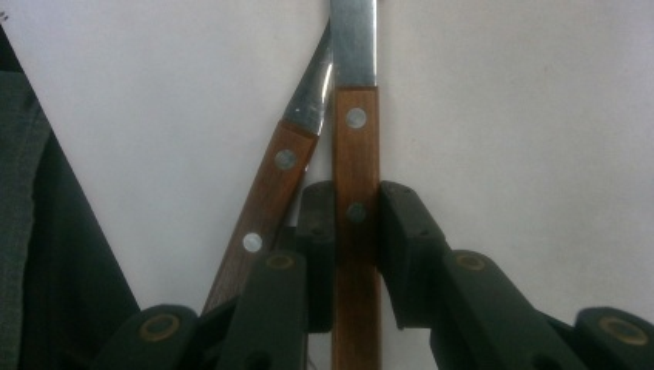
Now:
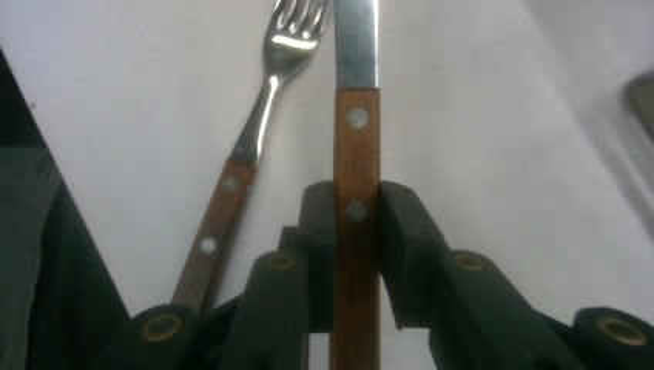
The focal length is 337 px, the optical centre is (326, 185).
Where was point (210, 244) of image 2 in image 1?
[255, 241]
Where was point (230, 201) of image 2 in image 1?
[283, 183]
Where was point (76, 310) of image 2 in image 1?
[78, 278]
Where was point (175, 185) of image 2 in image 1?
[205, 152]
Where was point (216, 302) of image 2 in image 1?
hidden
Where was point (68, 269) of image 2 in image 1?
[67, 229]
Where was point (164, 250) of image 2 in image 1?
[188, 237]
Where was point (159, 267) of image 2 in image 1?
[182, 258]
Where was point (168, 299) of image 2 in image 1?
[193, 299]
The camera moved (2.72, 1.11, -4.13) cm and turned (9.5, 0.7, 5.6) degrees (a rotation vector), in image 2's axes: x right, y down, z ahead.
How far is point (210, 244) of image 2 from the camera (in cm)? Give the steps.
In image 1: (255, 241)
Lens distortion: small
Corrected for the turn = (255, 241) rotated by (-9.5, -0.7, -5.6) degrees = (256, 308)
Disparity in y = 308 − 244 = 64 px
Pixels from centre = 308 − 185 = 123 px
Depth = (focal length × move down − pixels from centre × move ahead) / disparity = (337 × 1.11 − 123 × (-4.13)) / 64 = (374.07 − (-507.99)) / 64 = 882.06 / 64 = 13.8 cm
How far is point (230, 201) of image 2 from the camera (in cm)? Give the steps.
In image 1: (283, 183)
Lens distortion: small
Corrected for the turn = (283, 183) rotated by (-9.5, -0.7, -5.6) degrees = (281, 244)
Disparity in x = 281 − 230 = 51 px
Pixels from centre = 281 − 326 = -45 px
Depth = (focal length × move right − pixels from centre × move ahead) / disparity = (337 × 2.72 − (-45) × (-4.13)) / 51 = (916.64 − 185.85) / 51 = 730.79 / 51 = 14.3 cm
